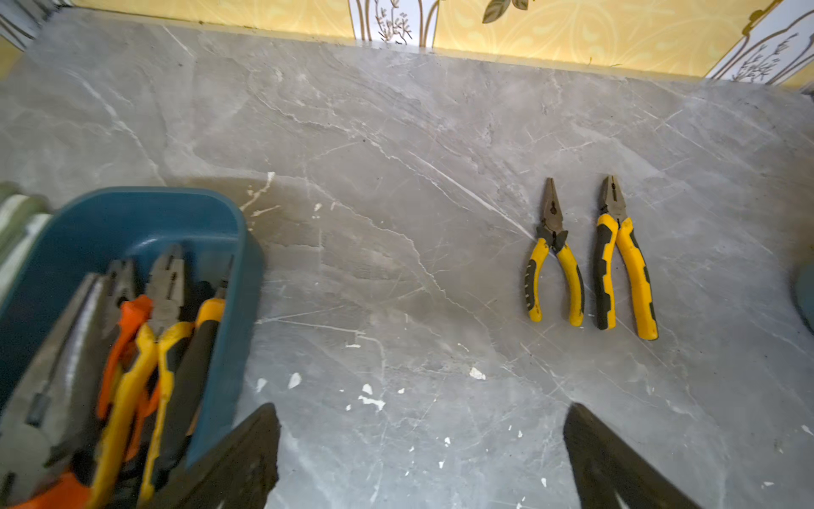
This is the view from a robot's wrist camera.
Looking at the gripper, is the pliers near (552, 236) off to its left or its right? Format: JSON Answer: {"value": "right"}
How far is it, along the gripper's heading, from the fingertips to the pliers near (552, 236) in inches? No need to be exact. Format: JSON Answer: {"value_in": 9}
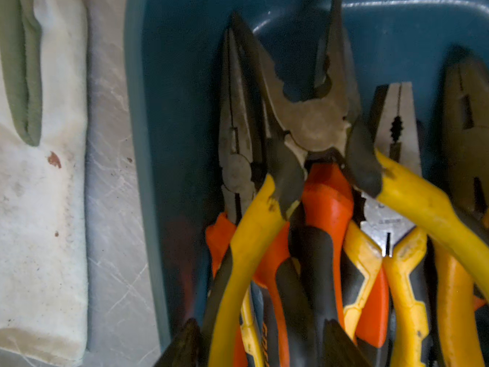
Looking at the gripper, is the yellow pliers near (317, 128) off to its left or its right? Format: JSON Answer: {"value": "right"}
How far is it, along the gripper's heading, from the fingertips to the yellow pliers near (317, 128) in inches? No need to be exact. Format: JSON Answer: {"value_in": 1}
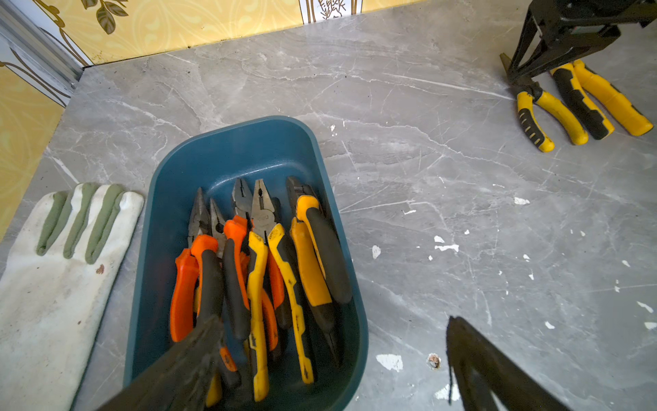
Looking at the gripper, is the pliers near (528, 90) off to its left or its right? Format: JSON Answer: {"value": "right"}
How far is it, along the gripper's heading, from the fingertips to the pliers near (528, 90) in inches? No need to be exact. Format: JSON Answer: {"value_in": 10}
